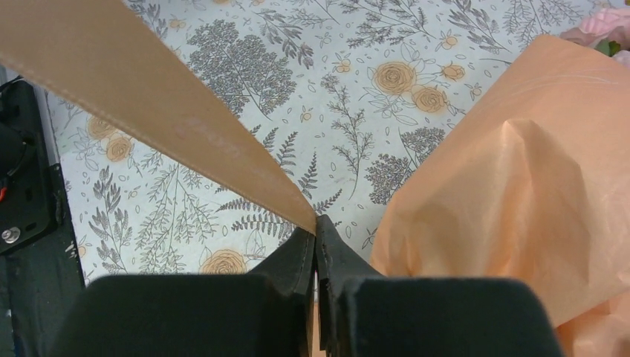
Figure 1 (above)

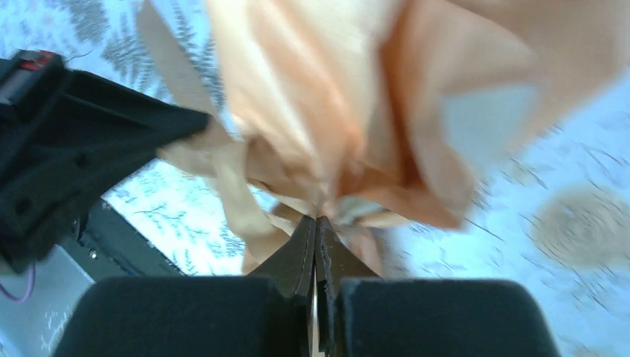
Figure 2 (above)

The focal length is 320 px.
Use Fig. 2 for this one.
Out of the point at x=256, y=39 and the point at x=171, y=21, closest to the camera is the point at x=256, y=39.
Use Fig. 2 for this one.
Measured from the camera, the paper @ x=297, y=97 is 5.5 inches away.
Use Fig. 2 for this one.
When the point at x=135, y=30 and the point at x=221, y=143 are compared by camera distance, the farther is the point at x=135, y=30.
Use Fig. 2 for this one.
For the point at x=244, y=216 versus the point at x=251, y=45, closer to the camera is the point at x=251, y=45.
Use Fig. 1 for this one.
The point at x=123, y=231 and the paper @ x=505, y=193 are 11.9 inches apart.
